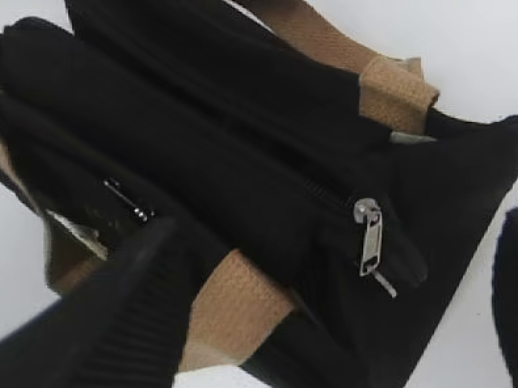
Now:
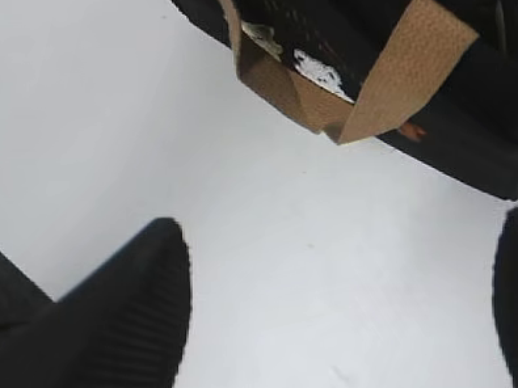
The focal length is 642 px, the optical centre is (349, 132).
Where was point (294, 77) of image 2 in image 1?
hidden
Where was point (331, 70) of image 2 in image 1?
hidden
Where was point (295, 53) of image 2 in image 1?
hidden
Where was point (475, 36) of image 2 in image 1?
[288, 308]
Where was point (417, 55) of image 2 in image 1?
[229, 318]
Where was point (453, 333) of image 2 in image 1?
out of view
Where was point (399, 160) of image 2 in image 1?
[241, 373]
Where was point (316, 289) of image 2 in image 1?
out of view
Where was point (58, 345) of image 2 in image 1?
on the gripper
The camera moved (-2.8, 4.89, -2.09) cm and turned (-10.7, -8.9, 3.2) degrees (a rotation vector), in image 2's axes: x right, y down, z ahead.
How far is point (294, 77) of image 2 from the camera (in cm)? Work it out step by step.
Match in image 1: hidden, so can't triangulate
Depth ≈ 37.5 cm
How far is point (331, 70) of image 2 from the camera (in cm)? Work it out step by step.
Match in image 1: hidden, so can't triangulate
Depth ≈ 33.9 cm
